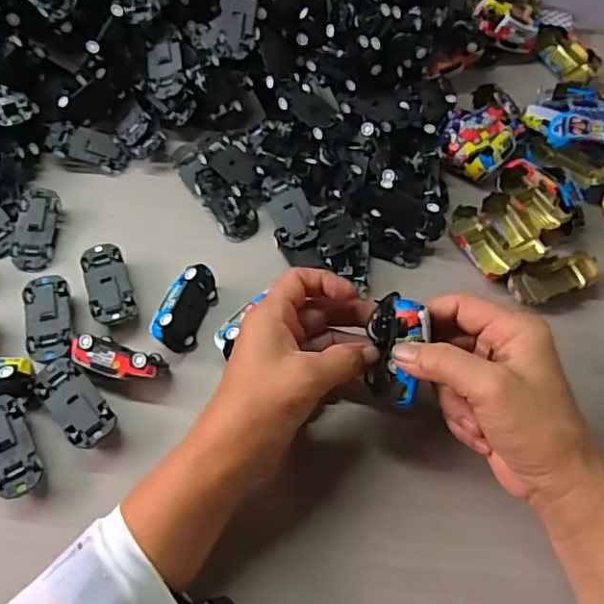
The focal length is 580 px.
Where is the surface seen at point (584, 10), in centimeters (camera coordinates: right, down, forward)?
(28.2, -29.2, 58.0)

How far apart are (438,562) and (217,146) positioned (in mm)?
330

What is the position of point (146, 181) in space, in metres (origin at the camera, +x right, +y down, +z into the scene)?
(-0.125, -0.097, 0.461)

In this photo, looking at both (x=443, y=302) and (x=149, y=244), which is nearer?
(x=443, y=302)

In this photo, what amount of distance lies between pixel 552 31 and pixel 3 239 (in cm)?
50.1

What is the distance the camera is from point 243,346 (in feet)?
1.07

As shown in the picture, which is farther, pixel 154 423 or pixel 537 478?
pixel 154 423

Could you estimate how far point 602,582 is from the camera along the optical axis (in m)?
0.28

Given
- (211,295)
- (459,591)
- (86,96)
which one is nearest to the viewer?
(459,591)

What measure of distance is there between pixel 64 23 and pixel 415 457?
0.42 meters

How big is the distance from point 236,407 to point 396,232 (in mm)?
195

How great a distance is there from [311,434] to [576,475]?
15.4 cm

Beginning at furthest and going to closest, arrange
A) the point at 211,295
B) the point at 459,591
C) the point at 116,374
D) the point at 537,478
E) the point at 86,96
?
the point at 86,96
the point at 211,295
the point at 116,374
the point at 459,591
the point at 537,478

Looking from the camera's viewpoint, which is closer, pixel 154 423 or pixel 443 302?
pixel 443 302

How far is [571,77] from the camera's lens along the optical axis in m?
0.51

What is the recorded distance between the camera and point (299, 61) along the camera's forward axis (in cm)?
46.4

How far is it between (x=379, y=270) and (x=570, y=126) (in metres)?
0.20

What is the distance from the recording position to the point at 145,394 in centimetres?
37.8

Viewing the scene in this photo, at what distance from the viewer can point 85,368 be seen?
1.198 ft

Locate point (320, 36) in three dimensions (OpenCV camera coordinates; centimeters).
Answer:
(1.5, -20.9, 45.4)

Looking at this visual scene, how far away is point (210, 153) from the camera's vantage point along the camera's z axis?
449mm

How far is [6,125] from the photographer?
0.44 metres

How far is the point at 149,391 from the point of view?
14.91 inches
